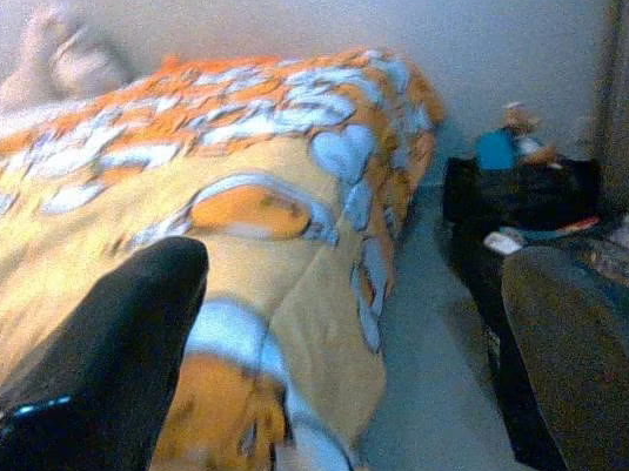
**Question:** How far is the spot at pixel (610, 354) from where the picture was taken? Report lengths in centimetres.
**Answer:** Around 6.9 cm.

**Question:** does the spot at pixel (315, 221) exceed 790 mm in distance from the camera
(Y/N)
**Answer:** N

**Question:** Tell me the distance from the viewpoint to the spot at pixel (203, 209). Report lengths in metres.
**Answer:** It's 0.544 m away.

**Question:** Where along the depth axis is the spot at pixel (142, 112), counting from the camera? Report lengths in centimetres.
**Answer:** 106.0 cm from the camera.

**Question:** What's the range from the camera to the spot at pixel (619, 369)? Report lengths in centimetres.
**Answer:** Roughly 6.7 cm.

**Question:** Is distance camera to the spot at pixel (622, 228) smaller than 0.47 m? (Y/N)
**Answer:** N

